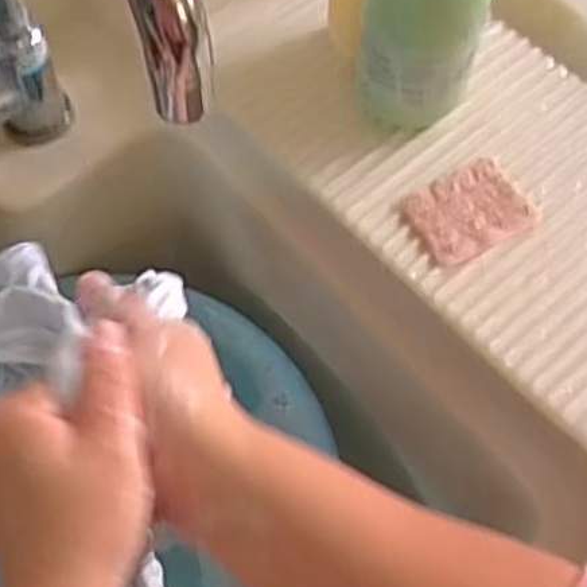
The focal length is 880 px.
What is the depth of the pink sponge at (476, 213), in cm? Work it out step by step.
Edges: (417, 240), (517, 187)
True span: about 6.9 cm
Apparent span = sqrt((517 - 417)^2 + (240 - 187)^2) = 113 px
Distance from the camera = focal length * true span / apparent span = 880 * 6.9 / 113 = 53.7 cm
